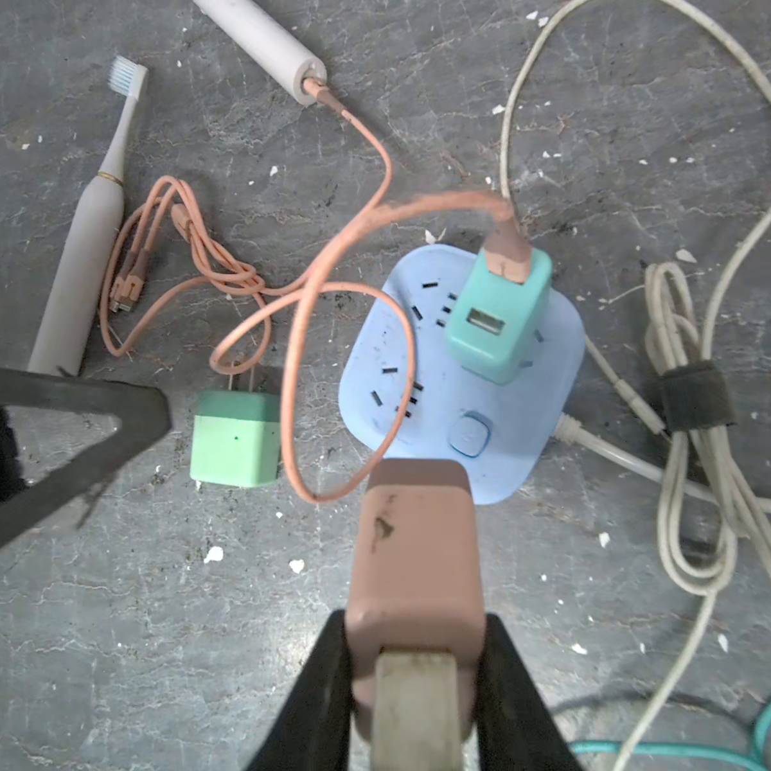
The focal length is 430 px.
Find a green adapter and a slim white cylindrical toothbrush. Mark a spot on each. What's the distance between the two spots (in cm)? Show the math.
Green adapter: at (499, 309), depth ≈ 14.5 cm
Slim white cylindrical toothbrush: at (66, 322), depth ≈ 26.2 cm
Difference in the image plane ≈ 24.1 cm
Depth difference = 26.2 − 14.5 = 11.7 cm
Straight-line distance = √(difference in the image plane² + depth difference²) = √(24.1² + 11.7²) = 26.8 cm
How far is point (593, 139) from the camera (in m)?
0.221
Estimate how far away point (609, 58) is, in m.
0.225
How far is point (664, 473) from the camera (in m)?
0.185
